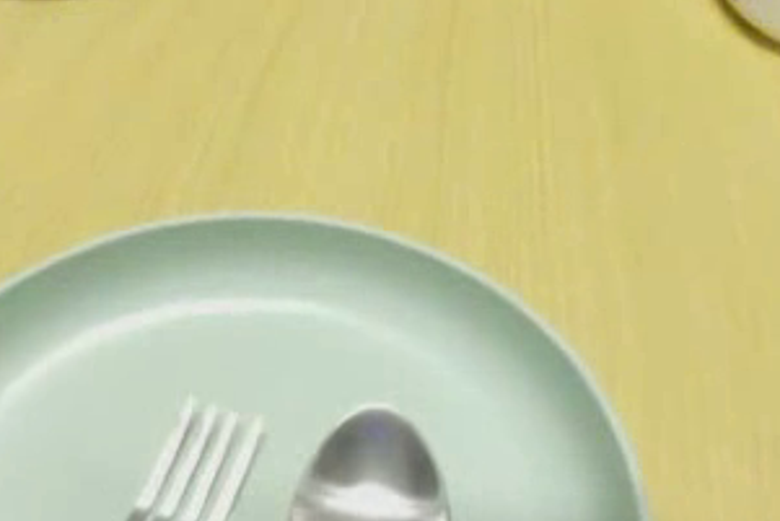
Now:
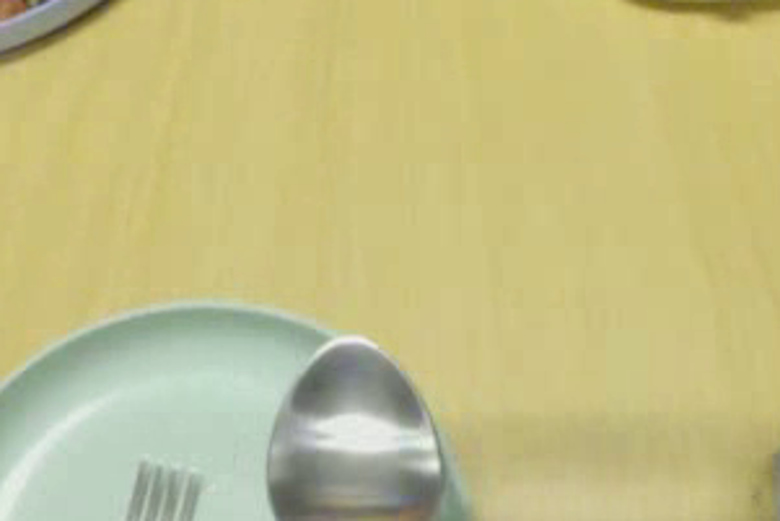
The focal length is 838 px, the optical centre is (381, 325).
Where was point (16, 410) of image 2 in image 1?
[29, 316]
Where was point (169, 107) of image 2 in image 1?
[267, 55]
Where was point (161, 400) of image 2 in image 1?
[221, 336]
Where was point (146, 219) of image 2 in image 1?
[226, 151]
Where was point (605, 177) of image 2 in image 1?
[743, 188]
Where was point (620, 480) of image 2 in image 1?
[777, 499]
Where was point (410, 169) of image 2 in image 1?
[538, 148]
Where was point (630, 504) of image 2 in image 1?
out of view
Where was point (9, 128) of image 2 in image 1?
[78, 51]
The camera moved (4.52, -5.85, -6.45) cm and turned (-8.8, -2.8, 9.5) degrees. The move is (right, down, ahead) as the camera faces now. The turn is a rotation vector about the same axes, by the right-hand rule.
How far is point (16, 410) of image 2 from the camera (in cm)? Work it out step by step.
Match in image 1: (29, 316)
Lens distortion: too large to triangulate
Estimated depth ≈ 29.1 cm
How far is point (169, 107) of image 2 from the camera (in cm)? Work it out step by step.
Match in image 1: (267, 55)
Lens distortion: too large to triangulate
Estimated depth ≈ 40.3 cm
